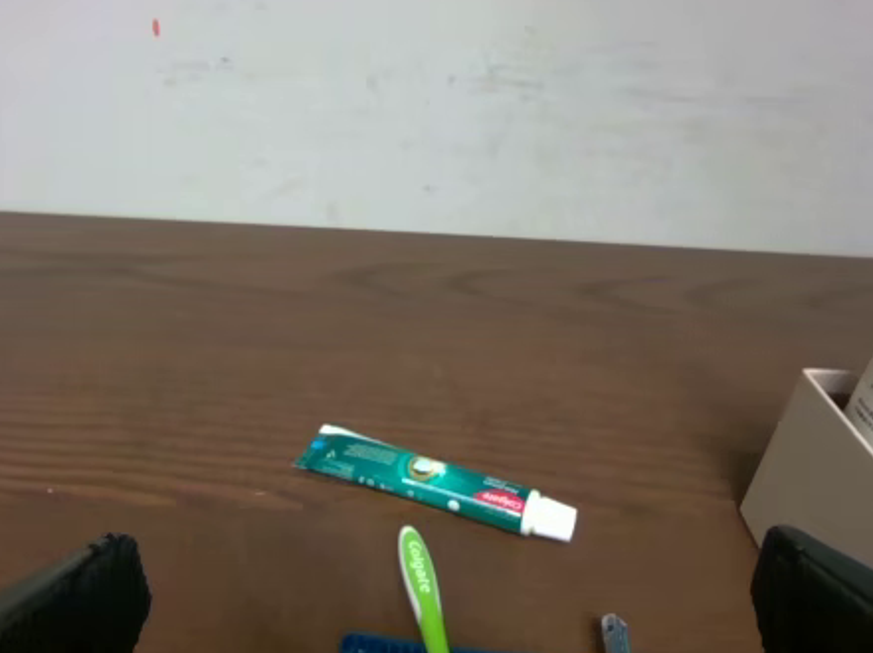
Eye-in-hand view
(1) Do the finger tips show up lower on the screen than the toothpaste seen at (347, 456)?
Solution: yes
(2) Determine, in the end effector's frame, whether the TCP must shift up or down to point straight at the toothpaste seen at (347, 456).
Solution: down
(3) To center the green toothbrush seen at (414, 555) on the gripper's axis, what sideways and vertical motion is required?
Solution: 0.8 cm to the left, then 13.5 cm down
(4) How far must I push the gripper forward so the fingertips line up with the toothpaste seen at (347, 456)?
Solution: 20.2 cm
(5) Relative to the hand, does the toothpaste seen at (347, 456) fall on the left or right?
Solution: left
